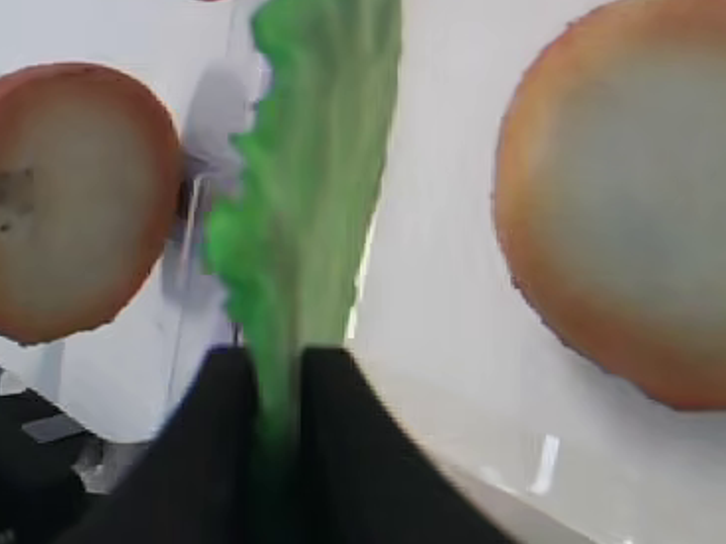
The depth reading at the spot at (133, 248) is 33 centimeters.
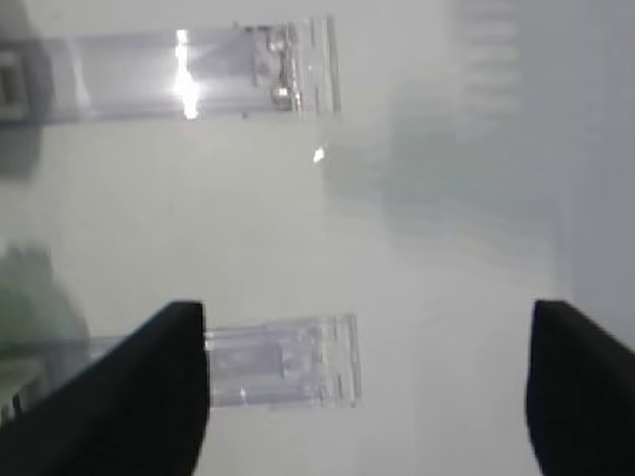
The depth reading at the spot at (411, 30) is 26 centimeters.
